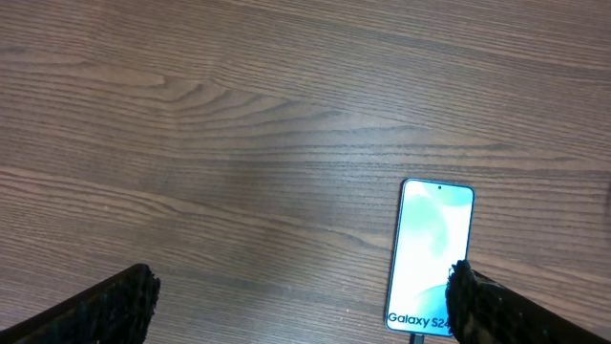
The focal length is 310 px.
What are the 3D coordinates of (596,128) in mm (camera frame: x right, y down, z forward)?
(313, -47, 331)

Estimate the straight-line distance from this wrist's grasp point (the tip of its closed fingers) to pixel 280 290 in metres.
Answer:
0.247

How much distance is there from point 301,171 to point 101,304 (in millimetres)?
258

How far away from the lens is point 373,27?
0.327m

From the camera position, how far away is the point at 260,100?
1.065 feet

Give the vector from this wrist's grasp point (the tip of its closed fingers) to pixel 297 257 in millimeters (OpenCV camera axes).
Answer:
(-8, 55, 229)

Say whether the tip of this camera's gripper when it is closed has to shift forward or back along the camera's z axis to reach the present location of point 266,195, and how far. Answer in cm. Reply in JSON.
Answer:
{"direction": "forward", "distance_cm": 22.9}

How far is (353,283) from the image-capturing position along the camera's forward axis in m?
0.325

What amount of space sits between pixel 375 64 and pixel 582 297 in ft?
1.097

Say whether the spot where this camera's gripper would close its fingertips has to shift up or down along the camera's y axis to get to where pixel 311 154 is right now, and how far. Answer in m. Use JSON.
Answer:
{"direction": "up", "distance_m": 0.053}

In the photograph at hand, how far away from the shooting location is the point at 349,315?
32.5 centimetres

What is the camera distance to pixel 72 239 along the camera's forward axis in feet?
1.052

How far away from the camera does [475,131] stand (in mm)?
329

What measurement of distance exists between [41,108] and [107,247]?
0.160 metres

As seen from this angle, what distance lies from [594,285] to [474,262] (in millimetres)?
133

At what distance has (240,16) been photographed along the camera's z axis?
12.79 inches

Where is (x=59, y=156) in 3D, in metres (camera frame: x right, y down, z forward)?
(-0.258, -0.017, 0.321)

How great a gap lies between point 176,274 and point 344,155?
0.215 m

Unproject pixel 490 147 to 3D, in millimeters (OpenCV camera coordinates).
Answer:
(196, -27, 329)

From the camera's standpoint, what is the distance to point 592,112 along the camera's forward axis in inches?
13.04

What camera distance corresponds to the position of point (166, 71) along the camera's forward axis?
12.72 inches

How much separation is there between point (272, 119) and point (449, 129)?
0.614 feet
